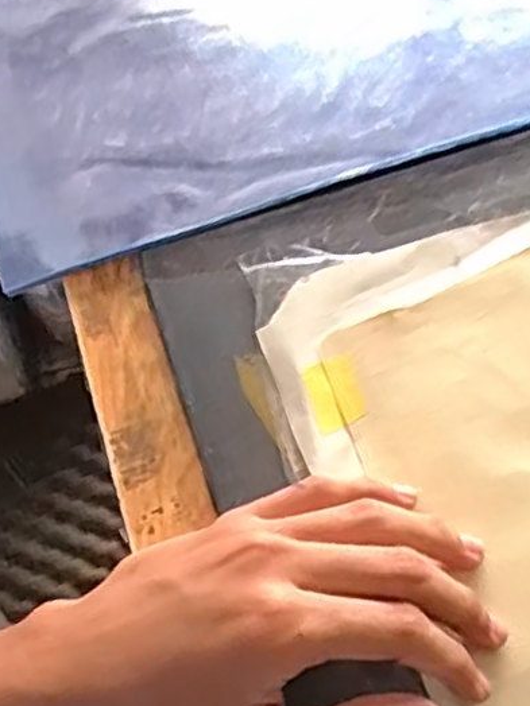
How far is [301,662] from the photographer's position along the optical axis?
0.827ft

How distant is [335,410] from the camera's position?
33.6cm

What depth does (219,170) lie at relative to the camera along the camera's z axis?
15.63 inches

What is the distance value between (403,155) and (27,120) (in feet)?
0.626

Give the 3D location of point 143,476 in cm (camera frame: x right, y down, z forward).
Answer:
(-4.8, 5.0, 33.7)

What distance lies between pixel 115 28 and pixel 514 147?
0.712 ft

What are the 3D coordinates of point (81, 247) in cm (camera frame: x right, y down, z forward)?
(-8.3, -4.8, 38.2)

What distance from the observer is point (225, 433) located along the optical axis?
34.2 cm

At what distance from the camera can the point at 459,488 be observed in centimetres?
31.4

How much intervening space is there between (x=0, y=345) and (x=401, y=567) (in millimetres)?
1039

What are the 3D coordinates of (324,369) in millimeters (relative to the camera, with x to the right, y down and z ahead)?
(25, 7, 344)

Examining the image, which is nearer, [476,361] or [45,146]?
[476,361]

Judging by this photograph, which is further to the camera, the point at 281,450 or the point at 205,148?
the point at 205,148

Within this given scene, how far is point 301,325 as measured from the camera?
1.158ft

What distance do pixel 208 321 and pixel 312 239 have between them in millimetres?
61

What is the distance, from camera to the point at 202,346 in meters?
0.357

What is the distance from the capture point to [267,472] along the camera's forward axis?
1.094 ft

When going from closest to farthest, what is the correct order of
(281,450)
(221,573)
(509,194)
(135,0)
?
(221,573) → (281,450) → (509,194) → (135,0)

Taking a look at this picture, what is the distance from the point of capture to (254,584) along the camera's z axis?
259 mm

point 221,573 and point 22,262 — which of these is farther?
point 22,262

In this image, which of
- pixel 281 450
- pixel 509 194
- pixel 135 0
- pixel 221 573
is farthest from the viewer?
pixel 135 0

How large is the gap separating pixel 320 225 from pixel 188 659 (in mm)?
202

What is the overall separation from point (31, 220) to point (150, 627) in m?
0.210
